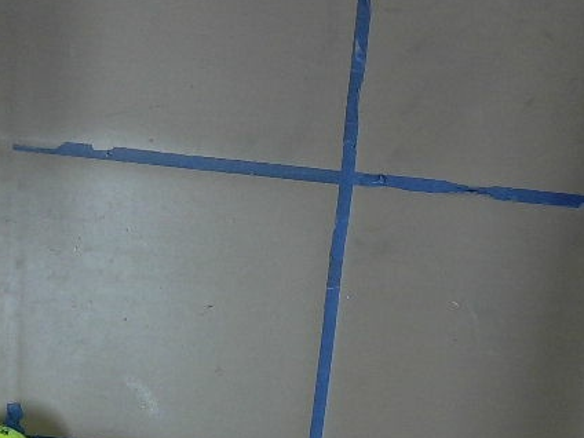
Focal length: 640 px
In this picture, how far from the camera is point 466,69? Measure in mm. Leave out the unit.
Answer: 456
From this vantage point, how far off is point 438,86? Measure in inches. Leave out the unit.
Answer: 18.1
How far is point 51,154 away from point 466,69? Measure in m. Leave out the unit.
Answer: 0.310
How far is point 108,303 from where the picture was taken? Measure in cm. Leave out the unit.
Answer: 49.7
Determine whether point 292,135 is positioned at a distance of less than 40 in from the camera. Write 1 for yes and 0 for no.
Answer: 1
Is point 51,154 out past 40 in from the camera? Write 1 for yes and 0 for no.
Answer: 0
